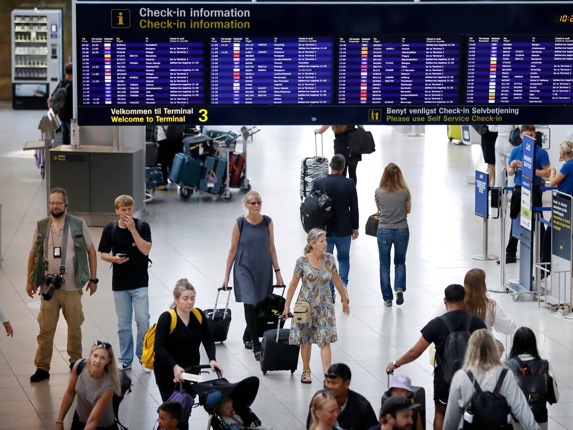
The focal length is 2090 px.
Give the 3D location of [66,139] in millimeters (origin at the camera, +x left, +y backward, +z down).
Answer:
(4102, -38906, -1408)

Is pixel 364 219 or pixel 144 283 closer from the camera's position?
pixel 144 283

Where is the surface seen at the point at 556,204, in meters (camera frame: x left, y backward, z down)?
(-3.09, -23.85, -0.12)

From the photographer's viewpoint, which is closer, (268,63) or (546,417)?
(546,417)

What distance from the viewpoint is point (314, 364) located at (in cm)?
1991

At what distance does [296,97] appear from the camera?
59.0 feet

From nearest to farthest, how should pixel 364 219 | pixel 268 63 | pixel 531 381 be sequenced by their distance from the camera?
pixel 531 381 < pixel 268 63 < pixel 364 219

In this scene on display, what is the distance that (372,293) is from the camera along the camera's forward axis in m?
25.1

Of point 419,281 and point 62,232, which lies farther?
point 419,281

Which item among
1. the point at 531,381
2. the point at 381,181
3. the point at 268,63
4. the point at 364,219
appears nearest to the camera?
the point at 531,381

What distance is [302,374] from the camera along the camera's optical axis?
19134 mm

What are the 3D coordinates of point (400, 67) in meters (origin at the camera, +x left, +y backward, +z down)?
(-0.98, -17.94, -1.27)

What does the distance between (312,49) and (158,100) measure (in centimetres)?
139

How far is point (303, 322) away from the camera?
18.1 metres

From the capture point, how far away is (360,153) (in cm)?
3389

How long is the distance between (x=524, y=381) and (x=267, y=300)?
6.45 meters

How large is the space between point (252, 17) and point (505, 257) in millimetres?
9011

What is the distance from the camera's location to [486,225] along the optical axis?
2748 centimetres

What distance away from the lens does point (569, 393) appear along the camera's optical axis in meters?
18.3

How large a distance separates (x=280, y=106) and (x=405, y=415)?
6431 millimetres

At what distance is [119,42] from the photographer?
696 inches

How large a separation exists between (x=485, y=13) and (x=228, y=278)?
396 cm

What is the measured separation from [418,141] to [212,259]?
2368cm
